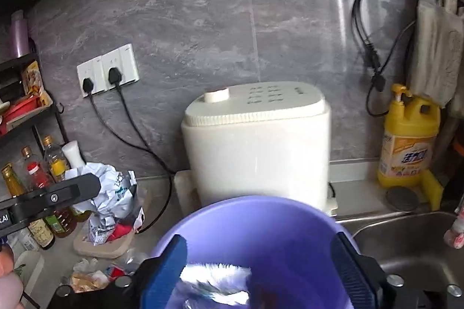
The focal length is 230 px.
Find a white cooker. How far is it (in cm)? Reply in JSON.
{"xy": [258, 141], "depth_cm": 25.1}
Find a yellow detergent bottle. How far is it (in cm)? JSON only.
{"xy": [407, 138], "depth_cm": 40.3}
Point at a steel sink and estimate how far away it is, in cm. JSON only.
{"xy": [425, 254], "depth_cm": 44.3}
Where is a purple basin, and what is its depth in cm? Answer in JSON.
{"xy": [221, 217], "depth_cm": 25.6}
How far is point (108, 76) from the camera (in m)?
0.393
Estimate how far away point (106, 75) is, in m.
0.399
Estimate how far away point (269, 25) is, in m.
0.371
